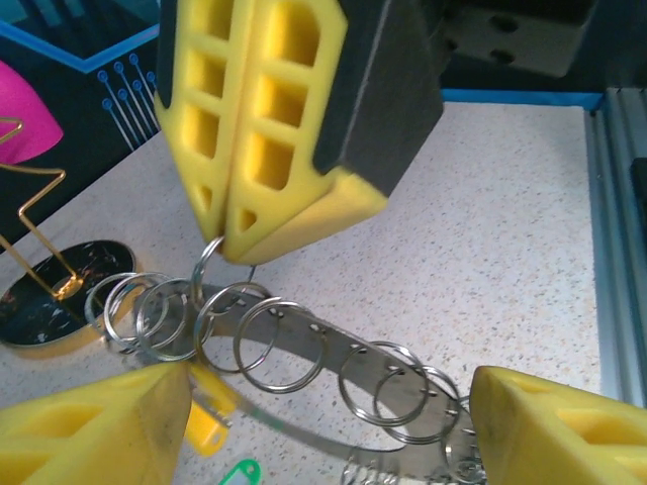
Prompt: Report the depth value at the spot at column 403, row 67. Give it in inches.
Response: 2.9 inches

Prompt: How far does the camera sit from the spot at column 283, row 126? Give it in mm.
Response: 74 millimetres

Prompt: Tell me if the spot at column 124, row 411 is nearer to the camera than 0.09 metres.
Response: yes

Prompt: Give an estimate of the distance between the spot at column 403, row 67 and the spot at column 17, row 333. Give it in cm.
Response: 47.5 centimetres

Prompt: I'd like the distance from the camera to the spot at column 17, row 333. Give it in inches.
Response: 15.6 inches

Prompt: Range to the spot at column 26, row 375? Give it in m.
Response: 0.382 metres

